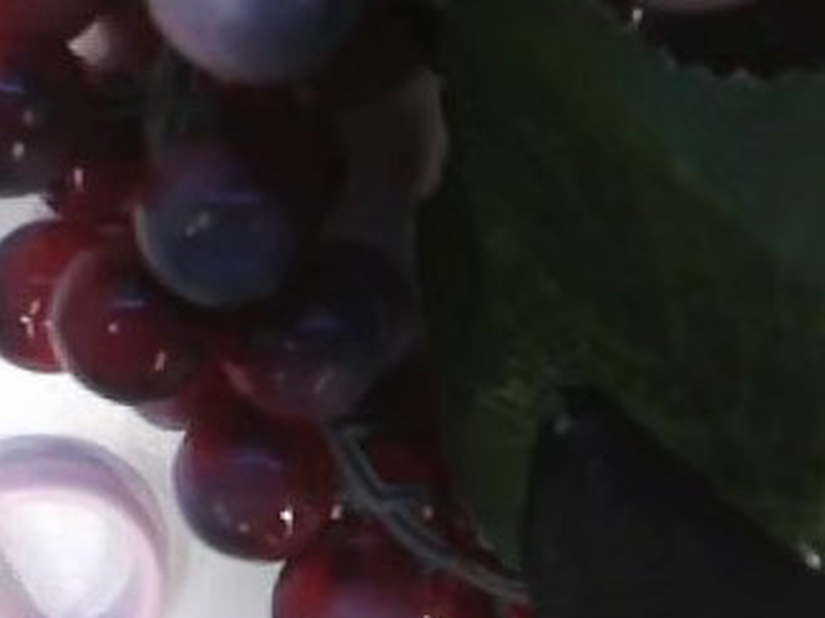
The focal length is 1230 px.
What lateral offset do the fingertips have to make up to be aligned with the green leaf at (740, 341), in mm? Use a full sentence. For the fingers to line up with the green leaf at (740, 341), the hand should shift 42 millimeters right.
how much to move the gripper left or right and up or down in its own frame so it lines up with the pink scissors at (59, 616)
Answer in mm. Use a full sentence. The alignment correction needed for the pink scissors at (59, 616) in the gripper's own frame is 27 millimeters left and 56 millimeters down.
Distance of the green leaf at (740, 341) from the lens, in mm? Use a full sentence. The green leaf at (740, 341) sits 107 millimeters from the camera.
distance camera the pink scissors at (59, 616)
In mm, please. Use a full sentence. The range from the camera to the pink scissors at (59, 616) is 174 millimeters.
